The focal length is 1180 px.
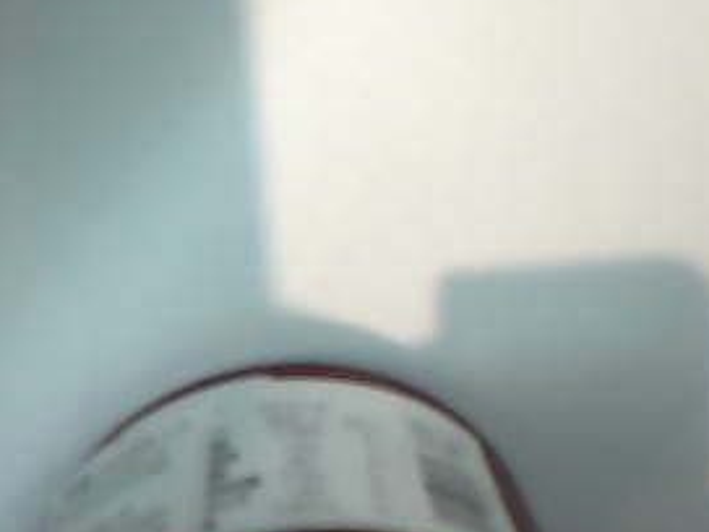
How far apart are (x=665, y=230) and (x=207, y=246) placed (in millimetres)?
45

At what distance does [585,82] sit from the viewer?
11.1 centimetres

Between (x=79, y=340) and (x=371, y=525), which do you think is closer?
(x=371, y=525)

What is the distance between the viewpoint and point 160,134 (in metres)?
0.108

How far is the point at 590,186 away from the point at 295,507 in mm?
44

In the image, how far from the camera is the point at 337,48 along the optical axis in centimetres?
10.8

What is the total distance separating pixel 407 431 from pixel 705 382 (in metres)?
0.035

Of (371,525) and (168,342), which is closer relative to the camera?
(371,525)

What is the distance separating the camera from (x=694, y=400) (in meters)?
0.124

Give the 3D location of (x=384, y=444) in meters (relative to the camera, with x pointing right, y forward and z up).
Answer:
(0.003, 0.104, -0.015)

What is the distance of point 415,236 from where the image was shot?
0.114 meters

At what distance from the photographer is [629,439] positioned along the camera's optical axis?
0.407 ft

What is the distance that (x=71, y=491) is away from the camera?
0.356 feet

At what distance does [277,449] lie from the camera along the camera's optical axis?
101 millimetres

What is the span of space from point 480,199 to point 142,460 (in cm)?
3.9

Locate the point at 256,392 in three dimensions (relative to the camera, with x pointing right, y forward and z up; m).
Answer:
(-0.009, 0.111, -0.012)

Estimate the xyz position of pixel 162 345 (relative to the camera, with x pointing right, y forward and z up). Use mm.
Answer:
(-18, 114, -7)

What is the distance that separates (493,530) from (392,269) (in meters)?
0.028

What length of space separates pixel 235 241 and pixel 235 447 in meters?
0.020

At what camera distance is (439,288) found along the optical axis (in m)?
0.116

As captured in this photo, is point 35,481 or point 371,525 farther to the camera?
point 35,481
